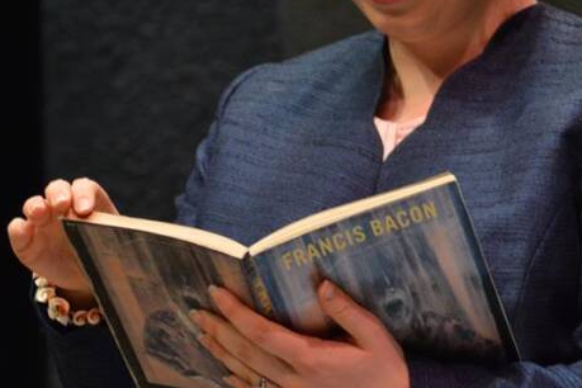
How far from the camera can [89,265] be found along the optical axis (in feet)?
9.77

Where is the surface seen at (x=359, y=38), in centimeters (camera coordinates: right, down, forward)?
(7, -15, 360)

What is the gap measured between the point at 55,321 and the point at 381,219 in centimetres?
72

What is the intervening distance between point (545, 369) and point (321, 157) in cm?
56

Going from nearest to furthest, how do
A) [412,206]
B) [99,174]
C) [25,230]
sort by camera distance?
[412,206] → [25,230] → [99,174]

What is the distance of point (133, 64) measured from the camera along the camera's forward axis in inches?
218

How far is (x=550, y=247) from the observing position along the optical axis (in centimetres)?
301

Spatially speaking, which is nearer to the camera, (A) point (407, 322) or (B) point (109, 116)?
(A) point (407, 322)

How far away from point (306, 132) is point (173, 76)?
6.77 ft

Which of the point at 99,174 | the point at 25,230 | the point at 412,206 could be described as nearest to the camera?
the point at 412,206

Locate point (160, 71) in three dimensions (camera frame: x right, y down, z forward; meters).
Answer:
(-0.19, -0.18, 5.50)

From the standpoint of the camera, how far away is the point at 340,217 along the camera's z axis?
261cm

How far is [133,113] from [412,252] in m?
2.89

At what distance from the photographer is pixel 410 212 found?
102 inches

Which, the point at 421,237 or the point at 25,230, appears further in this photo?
the point at 25,230

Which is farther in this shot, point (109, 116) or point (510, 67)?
point (109, 116)

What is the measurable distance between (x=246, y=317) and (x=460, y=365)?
0.19m

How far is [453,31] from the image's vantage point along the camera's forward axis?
131 inches

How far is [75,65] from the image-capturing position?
5.59 meters

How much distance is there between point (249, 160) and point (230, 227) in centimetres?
11

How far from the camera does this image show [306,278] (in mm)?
2688

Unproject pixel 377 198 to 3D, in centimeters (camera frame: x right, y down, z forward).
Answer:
(6, 0, 260)

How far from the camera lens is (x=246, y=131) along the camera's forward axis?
11.6ft
